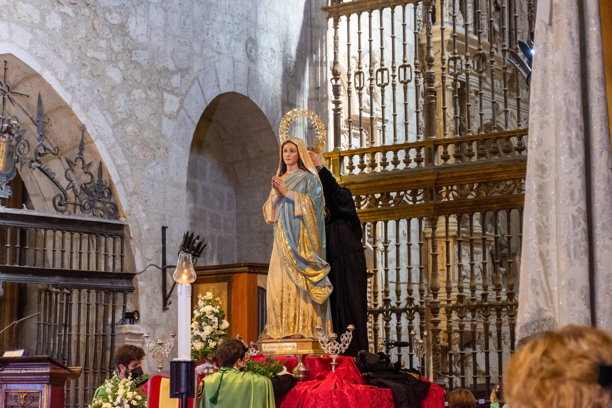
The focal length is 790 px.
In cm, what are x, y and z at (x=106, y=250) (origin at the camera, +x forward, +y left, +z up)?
(774, 194, -46)

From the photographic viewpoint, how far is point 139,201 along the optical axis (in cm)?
819

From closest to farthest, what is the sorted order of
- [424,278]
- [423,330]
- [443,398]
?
[443,398] → [423,330] → [424,278]

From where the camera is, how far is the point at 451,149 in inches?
370

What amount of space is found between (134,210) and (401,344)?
317cm

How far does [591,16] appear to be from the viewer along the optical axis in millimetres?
2340

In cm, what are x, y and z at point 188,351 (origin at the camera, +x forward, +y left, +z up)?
(279, 41, -52)

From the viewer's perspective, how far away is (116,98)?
317 inches

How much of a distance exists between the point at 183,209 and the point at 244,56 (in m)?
2.23

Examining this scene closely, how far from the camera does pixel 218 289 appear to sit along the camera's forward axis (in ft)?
26.8

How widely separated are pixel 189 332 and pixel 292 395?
289 cm

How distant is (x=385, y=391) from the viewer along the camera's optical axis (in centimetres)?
564

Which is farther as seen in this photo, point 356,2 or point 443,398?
point 356,2

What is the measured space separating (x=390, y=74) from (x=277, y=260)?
264 inches

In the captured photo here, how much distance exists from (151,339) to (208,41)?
352cm

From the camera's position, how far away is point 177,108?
8789 mm

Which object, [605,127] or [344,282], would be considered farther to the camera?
[344,282]

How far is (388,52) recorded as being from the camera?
1249cm

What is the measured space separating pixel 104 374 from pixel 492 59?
17.8ft

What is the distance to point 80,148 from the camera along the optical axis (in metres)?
7.43

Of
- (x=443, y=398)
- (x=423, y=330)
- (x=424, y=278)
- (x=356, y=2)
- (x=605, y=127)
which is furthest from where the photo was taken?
(x=424, y=278)

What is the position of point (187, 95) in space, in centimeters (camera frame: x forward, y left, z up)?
(894, 133, 122)

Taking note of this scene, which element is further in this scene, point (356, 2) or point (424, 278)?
point (424, 278)
